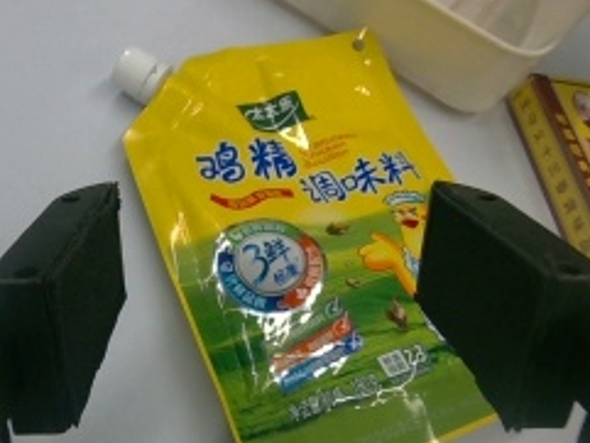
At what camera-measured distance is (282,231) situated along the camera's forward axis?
8.21 inches

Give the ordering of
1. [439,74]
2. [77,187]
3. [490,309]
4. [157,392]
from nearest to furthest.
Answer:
[490,309] → [157,392] → [77,187] → [439,74]

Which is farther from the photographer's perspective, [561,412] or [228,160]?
[228,160]

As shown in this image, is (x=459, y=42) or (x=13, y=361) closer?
(x=13, y=361)

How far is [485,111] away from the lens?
310 millimetres

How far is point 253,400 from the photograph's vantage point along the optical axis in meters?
0.169

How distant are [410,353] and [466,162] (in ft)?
0.467

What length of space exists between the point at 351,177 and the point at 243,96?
0.064 meters

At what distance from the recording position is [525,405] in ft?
0.280

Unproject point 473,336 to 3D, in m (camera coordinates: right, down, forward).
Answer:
(0.031, 0.020, 0.096)

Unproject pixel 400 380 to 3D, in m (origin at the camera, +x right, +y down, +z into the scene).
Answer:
(0.035, 0.054, 0.181)

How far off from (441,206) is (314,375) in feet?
0.302

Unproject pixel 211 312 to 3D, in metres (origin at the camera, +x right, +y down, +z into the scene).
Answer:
(-0.029, 0.032, 0.184)

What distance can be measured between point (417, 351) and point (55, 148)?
16.5 cm

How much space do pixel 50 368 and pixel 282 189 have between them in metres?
0.166

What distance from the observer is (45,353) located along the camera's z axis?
0.070 metres

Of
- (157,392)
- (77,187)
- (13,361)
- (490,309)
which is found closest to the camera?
(13,361)

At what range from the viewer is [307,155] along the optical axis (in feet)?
0.811

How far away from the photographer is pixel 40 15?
0.843 feet

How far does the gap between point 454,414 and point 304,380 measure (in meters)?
0.052

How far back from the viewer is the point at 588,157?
290mm

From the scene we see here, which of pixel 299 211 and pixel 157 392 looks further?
pixel 299 211

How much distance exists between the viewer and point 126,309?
0.619ft
